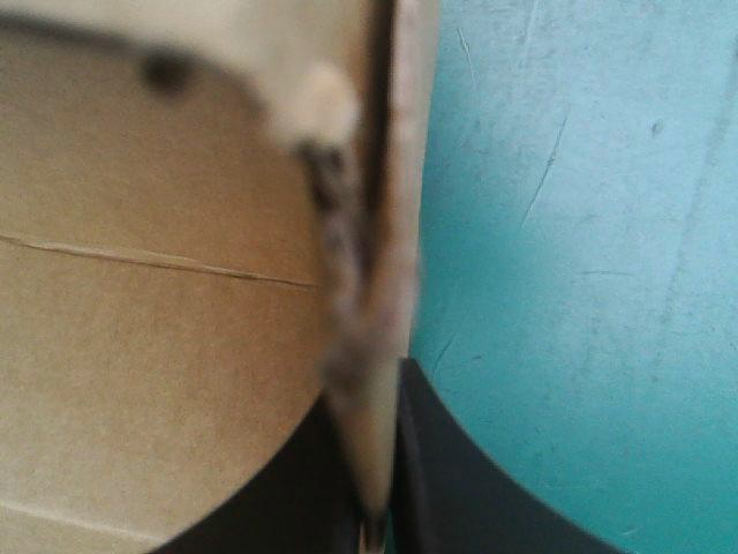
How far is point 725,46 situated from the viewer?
0.646 ft

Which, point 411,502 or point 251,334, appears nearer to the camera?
point 411,502

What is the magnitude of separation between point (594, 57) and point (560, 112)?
22 mm

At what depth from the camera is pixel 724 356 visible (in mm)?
213

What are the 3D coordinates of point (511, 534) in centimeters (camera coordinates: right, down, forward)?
(1.6, 3.1, 6.2)

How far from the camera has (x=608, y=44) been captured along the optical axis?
0.665 ft

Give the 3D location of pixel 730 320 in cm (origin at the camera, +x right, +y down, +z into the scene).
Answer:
(13.3, 2.6, 21.1)

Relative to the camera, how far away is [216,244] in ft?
0.74

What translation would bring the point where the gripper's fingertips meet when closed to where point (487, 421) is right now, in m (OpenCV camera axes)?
(0.047, 0.038, 0.110)

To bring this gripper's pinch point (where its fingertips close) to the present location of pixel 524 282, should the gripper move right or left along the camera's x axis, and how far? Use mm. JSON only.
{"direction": "right", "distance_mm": 59}

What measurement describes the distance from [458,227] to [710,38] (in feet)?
0.35

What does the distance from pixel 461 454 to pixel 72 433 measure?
211 mm

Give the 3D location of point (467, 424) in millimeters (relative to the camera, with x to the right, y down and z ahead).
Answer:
(41, 71, 234)

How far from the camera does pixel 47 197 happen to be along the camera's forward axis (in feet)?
0.76

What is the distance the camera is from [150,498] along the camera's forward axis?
23.2 cm

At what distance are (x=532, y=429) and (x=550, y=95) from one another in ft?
0.43

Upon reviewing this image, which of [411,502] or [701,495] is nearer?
[411,502]

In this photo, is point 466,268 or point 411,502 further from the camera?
point 466,268

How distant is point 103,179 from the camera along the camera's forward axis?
0.23 meters

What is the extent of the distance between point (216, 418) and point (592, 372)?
14.9 centimetres

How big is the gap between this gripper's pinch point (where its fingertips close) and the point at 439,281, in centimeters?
10.9

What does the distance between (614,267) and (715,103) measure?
0.216 ft

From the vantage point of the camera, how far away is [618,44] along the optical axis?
0.20 meters

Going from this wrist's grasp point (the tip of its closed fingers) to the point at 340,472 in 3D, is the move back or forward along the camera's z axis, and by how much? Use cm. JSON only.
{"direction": "back", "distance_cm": 4.4}

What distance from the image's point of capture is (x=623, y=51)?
0.20 m
